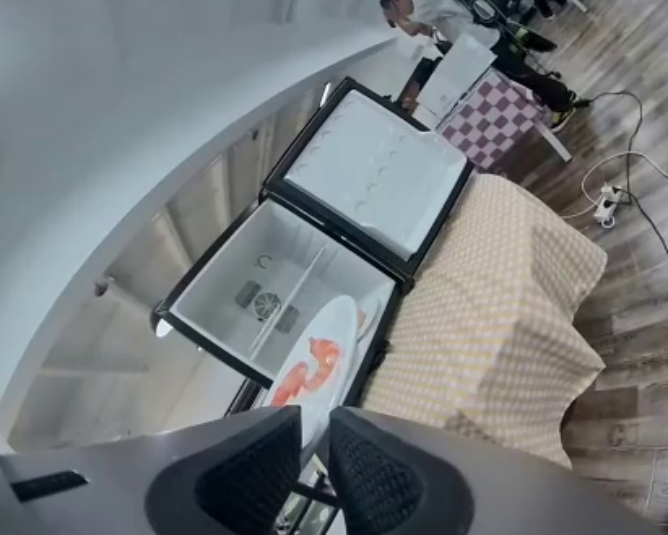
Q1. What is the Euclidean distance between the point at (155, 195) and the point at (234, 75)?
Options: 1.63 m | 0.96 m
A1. 1.63 m

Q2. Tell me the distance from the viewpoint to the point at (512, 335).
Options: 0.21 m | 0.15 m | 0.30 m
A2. 0.30 m

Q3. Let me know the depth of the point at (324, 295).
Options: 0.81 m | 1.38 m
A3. 0.81 m

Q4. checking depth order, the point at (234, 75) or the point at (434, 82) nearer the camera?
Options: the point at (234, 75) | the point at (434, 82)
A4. the point at (434, 82)

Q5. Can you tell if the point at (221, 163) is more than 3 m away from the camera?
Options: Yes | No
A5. Yes

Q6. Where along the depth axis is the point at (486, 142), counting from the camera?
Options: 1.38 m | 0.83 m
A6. 1.38 m

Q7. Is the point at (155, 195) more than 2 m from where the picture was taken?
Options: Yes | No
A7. No

